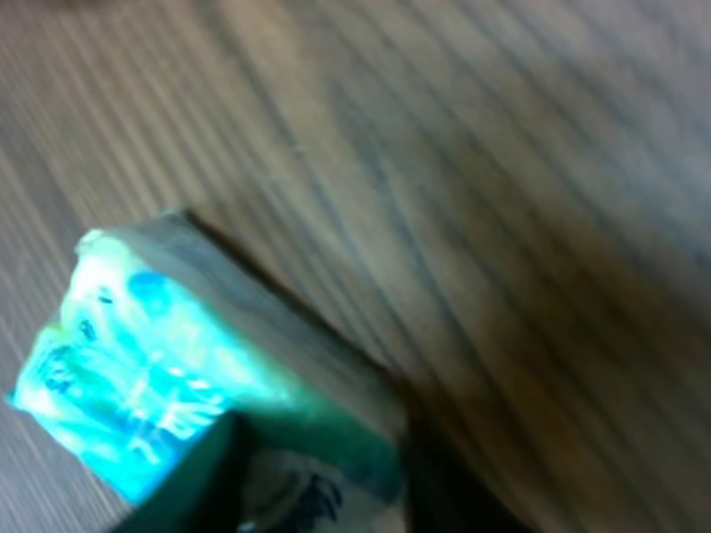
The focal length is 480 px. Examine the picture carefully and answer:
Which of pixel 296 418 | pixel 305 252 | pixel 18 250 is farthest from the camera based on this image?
pixel 18 250

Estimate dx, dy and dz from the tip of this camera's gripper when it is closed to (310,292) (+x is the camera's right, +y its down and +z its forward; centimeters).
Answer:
(-0.6, -2.9, 1.1)

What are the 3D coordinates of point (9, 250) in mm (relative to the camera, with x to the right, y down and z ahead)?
(-95, -4, 127)

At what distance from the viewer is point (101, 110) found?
0.114 meters

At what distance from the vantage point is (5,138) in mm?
123

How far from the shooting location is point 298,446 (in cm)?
8.3

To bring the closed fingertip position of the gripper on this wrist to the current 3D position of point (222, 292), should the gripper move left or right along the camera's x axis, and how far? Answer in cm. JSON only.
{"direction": "left", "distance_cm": 2.2}

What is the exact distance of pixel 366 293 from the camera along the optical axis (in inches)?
4.05

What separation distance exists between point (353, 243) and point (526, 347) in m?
0.040

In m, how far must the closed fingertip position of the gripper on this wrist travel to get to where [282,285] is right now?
0.035

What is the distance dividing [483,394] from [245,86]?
83 mm

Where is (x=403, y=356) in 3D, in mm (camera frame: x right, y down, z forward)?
(10, 19, 102)

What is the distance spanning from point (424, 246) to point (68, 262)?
92 mm

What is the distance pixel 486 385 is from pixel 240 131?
0.076 metres

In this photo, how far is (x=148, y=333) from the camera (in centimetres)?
8.5

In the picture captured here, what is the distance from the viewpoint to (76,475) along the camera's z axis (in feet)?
0.425

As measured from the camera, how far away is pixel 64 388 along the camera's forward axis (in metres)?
0.091

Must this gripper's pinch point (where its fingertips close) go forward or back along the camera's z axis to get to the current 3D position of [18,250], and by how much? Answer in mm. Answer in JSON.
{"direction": "forward", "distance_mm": 31}

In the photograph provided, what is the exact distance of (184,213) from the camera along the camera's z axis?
11.2cm

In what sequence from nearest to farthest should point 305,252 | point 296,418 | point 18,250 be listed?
point 296,418 → point 305,252 → point 18,250

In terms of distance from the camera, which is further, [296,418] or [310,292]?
[310,292]

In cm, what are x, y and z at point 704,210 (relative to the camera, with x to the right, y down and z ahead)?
(6.1, -1.0, 8.6)

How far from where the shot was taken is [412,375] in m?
0.102

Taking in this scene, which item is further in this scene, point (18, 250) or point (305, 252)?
point (18, 250)

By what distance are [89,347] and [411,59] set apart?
8.3cm

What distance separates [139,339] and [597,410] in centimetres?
8.7

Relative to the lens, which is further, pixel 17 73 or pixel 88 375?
pixel 17 73
